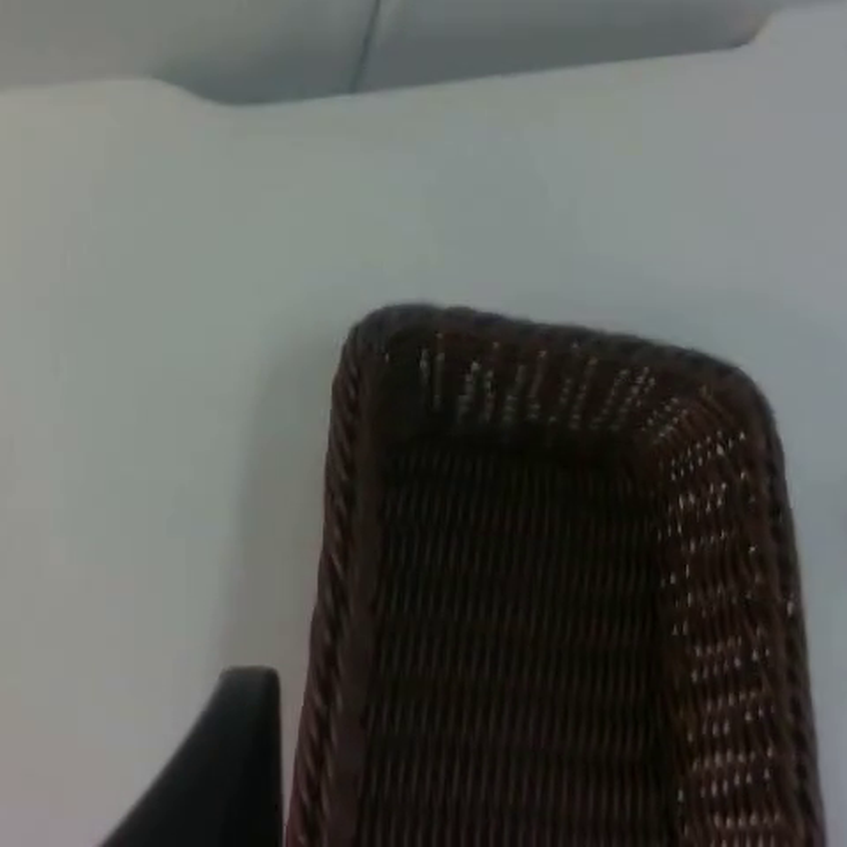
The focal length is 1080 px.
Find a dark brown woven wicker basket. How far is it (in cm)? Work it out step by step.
Position in the image: (560, 643)
Edge pixels: (320, 577), (798, 577)
Span in the image = 798 - 320 = 478 px
Real span ≈ 19.4 cm
Distance from the camera = focal length * real span / span in the image = 1080 * 19.4 / 478 = 43.8 cm
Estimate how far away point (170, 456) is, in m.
0.489
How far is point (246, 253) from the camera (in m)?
0.550
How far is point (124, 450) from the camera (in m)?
0.487
